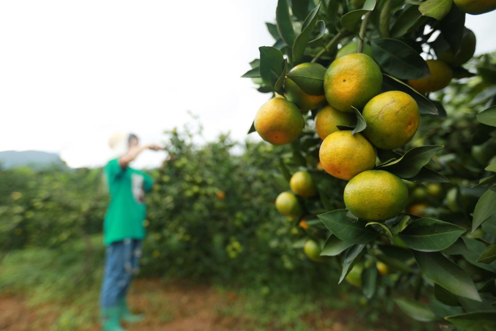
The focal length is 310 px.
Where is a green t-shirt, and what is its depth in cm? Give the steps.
Location: (125, 202)
Edge pixels: (123, 239), (128, 166)
Apparent span = sqrt((128 - 123)^2 + (239 - 166)^2) = 73 px
Real span ≈ 59.1 cm
Distance = focal length * real span / apparent span = 310 * 59.1 / 73 = 251.0 cm
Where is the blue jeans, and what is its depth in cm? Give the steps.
Location: (119, 270)
Edge pixels: (106, 307), (130, 239)
Apparent span = sqrt((130 - 106)^2 + (307 - 239)^2) = 72 px
Real span ≈ 57.0 cm
Distance = focal length * real span / apparent span = 310 * 57.0 / 72 = 245.4 cm
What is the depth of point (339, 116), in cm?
79.6
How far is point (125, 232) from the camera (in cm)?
239.7
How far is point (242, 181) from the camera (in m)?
2.452
